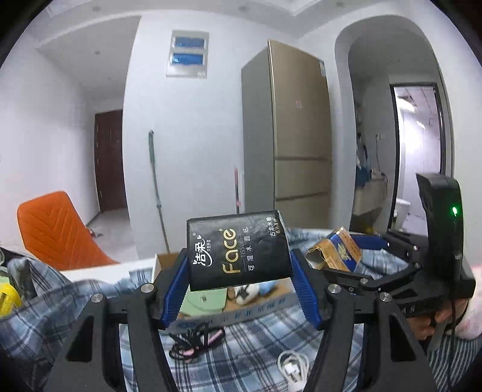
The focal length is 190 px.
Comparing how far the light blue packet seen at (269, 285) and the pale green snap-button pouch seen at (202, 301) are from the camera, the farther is the light blue packet.
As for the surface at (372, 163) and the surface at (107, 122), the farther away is the surface at (107, 122).
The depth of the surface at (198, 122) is 130 centimeters.
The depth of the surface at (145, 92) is 107 centimeters.
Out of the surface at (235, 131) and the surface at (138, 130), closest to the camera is the surface at (138, 130).
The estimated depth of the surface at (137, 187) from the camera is 122 centimeters.
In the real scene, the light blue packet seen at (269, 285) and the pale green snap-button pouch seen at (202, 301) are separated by 12 centimeters, point to point.
